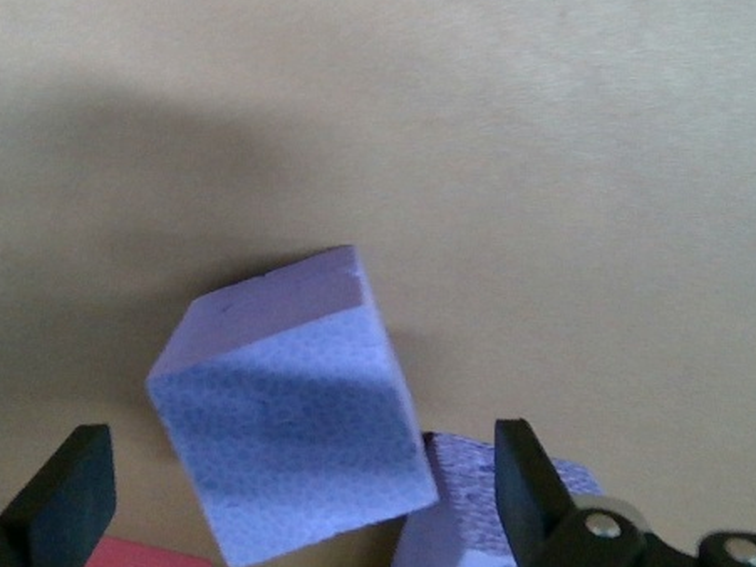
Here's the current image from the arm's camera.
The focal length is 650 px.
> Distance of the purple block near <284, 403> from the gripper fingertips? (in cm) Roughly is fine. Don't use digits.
one centimetre
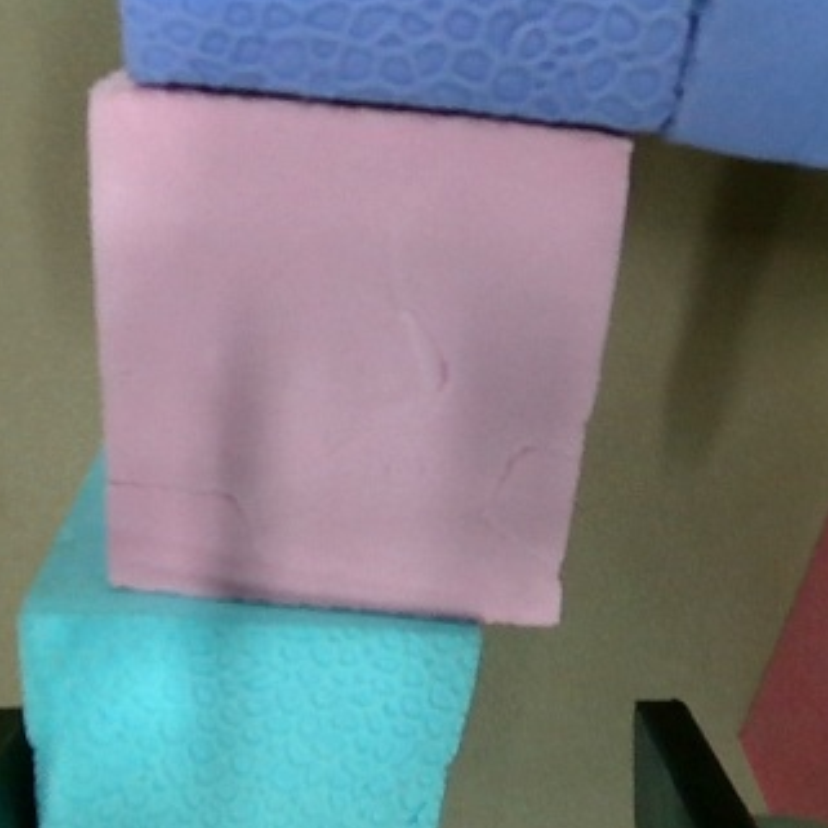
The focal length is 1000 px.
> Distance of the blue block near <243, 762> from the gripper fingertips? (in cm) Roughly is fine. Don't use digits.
four centimetres
